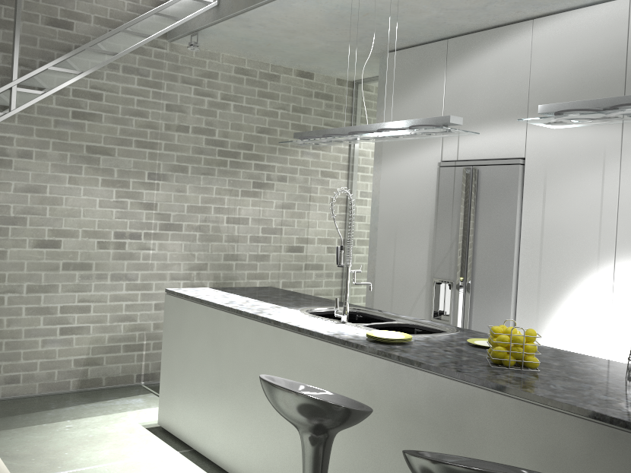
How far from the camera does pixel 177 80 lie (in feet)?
19.3

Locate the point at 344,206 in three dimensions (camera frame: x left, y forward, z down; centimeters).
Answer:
(-30, 712, -32)

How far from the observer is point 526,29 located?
4667 mm

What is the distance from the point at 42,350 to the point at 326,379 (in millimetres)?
3017

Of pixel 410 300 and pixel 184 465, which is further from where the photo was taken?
pixel 410 300

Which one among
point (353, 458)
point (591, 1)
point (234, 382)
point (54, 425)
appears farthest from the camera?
point (54, 425)

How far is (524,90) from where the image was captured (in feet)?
15.3

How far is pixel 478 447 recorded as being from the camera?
2558mm

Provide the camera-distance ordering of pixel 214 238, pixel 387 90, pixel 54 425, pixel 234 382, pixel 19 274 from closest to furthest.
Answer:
pixel 234 382 < pixel 54 425 < pixel 19 274 < pixel 387 90 < pixel 214 238

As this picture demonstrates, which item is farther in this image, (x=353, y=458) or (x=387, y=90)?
(x=387, y=90)

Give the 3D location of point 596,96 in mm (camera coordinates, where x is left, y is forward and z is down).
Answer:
(-1756, 4257, -878)

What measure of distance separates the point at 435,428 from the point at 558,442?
543mm

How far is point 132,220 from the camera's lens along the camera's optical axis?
570 centimetres

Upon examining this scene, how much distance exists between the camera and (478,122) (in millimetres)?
4977

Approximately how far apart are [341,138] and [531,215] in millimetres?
1443

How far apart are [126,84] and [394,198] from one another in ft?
8.03

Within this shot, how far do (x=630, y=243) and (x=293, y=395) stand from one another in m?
2.60

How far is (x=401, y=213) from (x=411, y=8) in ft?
5.55

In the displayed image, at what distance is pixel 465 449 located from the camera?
2607 millimetres

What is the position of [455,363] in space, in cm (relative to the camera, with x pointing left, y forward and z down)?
(-57, 280, 52)

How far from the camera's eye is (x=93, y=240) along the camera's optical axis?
5503mm

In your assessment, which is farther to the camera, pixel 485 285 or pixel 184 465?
pixel 485 285

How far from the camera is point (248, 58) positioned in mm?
6292
